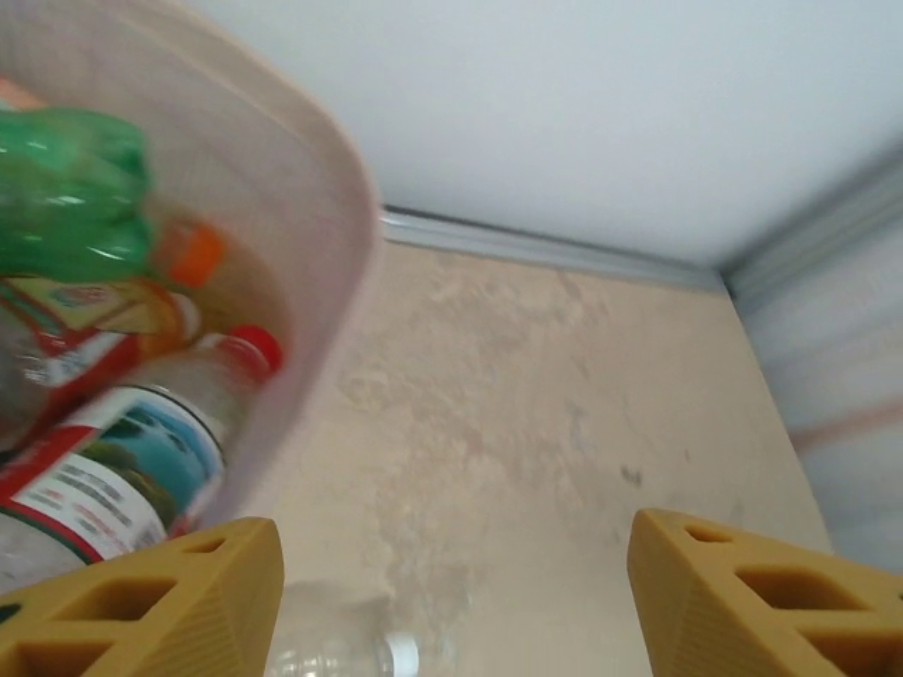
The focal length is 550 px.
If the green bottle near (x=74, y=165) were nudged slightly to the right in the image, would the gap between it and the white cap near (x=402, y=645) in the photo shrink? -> Yes
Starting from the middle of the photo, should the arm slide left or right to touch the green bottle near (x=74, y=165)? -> Left
